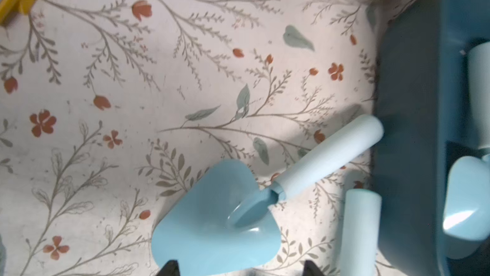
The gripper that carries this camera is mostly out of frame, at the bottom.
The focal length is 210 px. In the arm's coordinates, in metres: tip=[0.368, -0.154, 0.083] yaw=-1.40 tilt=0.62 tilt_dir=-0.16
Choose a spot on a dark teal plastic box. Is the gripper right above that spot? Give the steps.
Dark teal plastic box: at (483, 4)
Spot straight below the gripper: (223, 242)
Error right in the image ≈ 0.227 m
Error up in the image ≈ 0.179 m
Image right, in the arm's axes = (cos(yaw), sin(yaw)) = (cos(-1.40), sin(-1.40)) = (0.170, -0.985)
Image up, in the arm's axes = (-sin(yaw), cos(yaw)) = (0.985, 0.170)
Move = error right · image right + error up · image up = 0.227 · (0.170, -0.985) + 0.179 · (0.985, 0.170) = (0.215, -0.193) m
Target = tip + move = (0.368, -0.154) + (0.215, -0.193) = (0.583, -0.347) m
Length of the move = √(0.215² + (-0.193)²) = 0.289 m
Lined up (within 0.02 m)? 0.289 ≥ 0.02, so no
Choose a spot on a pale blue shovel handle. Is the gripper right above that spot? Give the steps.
Pale blue shovel handle: at (351, 141)
Spot straight below the gripper: (223, 242)
Error right in the image ≈ 0.098 m
Error up in the image ≈ 0.064 m
Image right, in the arm's axes = (cos(yaw), sin(yaw)) = (cos(-1.40), sin(-1.40)) = (0.170, -0.985)
Image up, in the arm's axes = (-sin(yaw), cos(yaw)) = (0.985, 0.170)
Move = error right · image right + error up · image up = 0.098 · (0.170, -0.985) + 0.064 · (0.985, 0.170) = (0.080, -0.086) m
Target = tip + move = (0.368, -0.154) + (0.080, -0.086) = (0.448, -0.240) m
Length of the move = √(0.080² + (-0.086)²) = 0.117 m
Lined up (within 0.02 m)? 0.117 ≥ 0.02, so no
